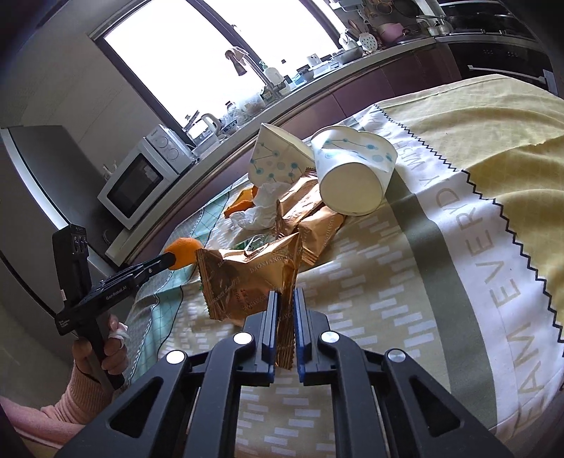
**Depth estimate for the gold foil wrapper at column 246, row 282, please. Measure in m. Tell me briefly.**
The gold foil wrapper at column 246, row 282 lies at roughly 0.145 m from the camera.

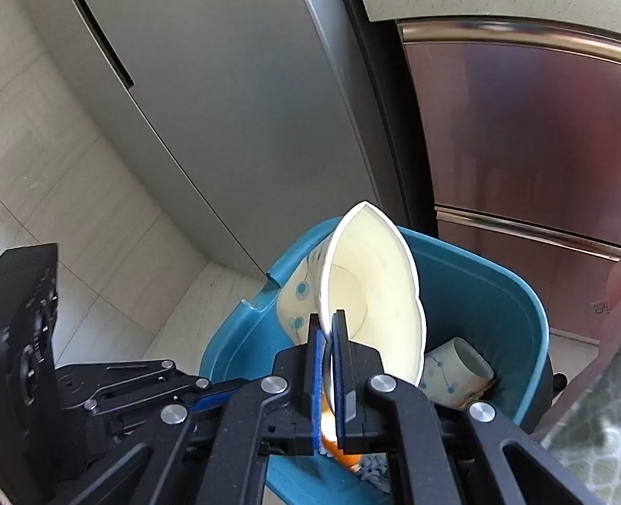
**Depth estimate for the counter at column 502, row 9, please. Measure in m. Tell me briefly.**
The counter at column 502, row 9 lies at roughly 0.212 m from the camera.

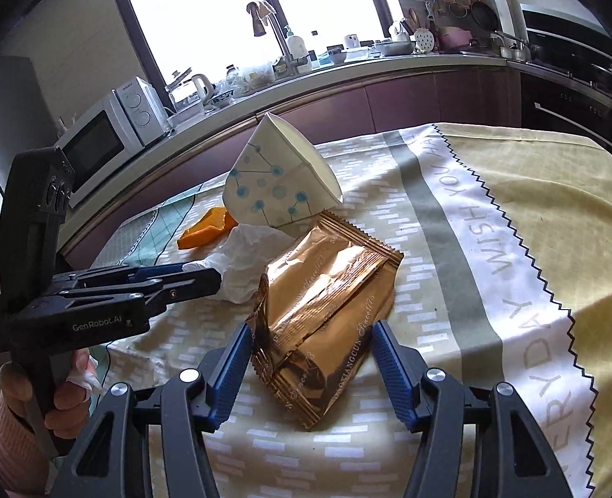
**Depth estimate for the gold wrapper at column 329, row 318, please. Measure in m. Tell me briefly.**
The gold wrapper at column 329, row 318 lies at roughly 0.116 m from the camera.

